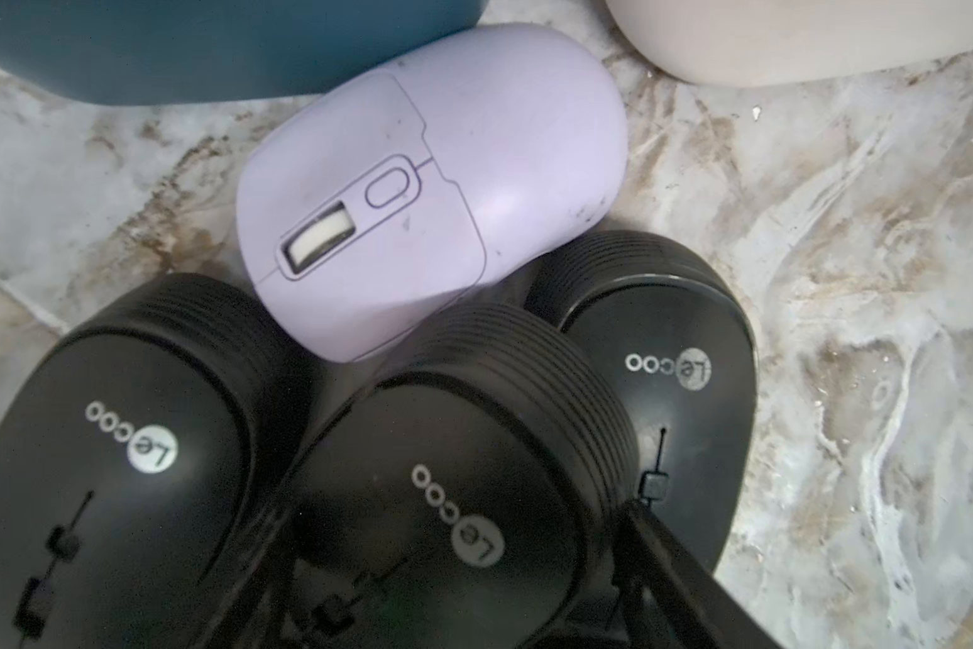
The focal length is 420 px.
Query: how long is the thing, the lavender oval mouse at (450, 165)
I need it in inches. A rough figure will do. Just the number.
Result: 4
